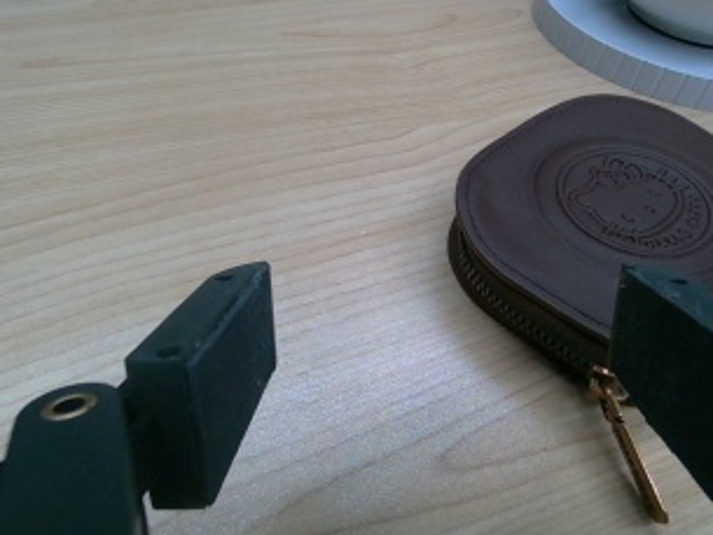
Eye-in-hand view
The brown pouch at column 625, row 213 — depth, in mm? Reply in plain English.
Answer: Estimated at 146 mm.
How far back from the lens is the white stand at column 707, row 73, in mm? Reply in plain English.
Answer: Around 226 mm.
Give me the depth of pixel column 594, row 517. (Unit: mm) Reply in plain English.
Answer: Roughly 118 mm from the viewpoint.
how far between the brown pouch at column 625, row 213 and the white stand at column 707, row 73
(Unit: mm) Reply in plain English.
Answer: Straight line: 140 mm.
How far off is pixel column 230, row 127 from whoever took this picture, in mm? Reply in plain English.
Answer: The camera is 211 mm from pixel column 230, row 127.
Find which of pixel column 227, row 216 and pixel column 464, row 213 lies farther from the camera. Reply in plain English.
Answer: Pixel column 227, row 216, it's more distant.
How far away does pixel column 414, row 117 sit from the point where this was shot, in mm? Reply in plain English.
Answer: It's roughly 219 mm from the lens.
